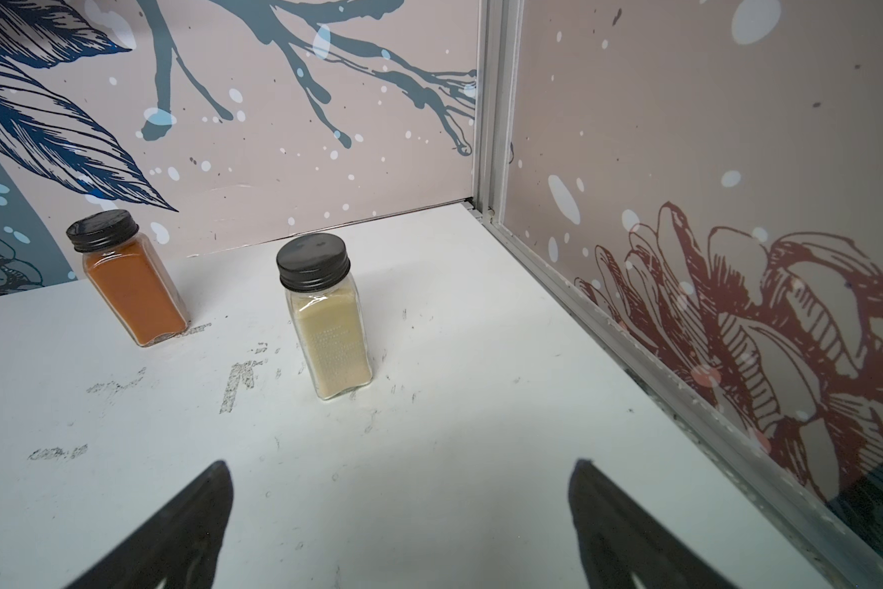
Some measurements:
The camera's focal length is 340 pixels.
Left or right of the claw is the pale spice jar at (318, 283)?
left
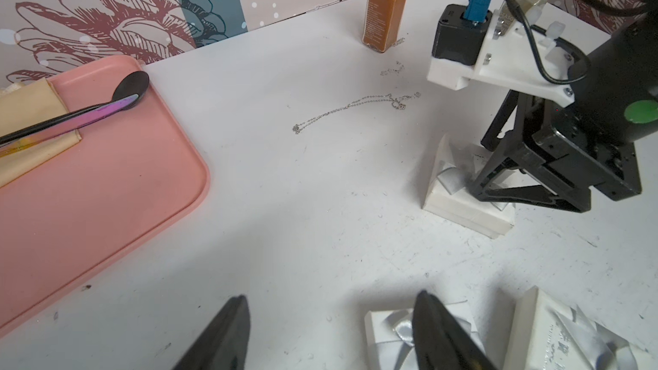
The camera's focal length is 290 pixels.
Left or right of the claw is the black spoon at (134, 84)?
left
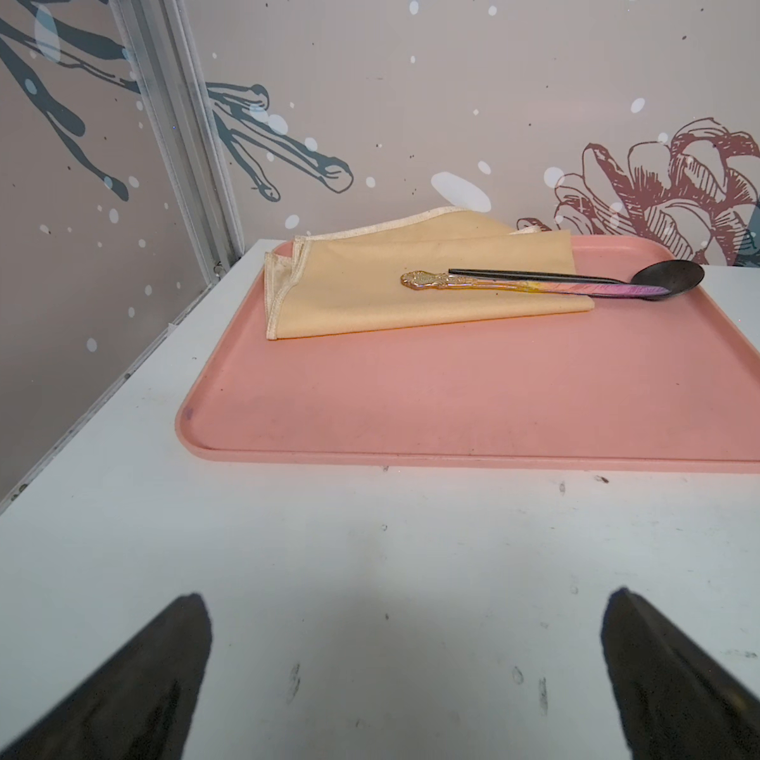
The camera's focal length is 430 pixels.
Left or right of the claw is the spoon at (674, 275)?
right
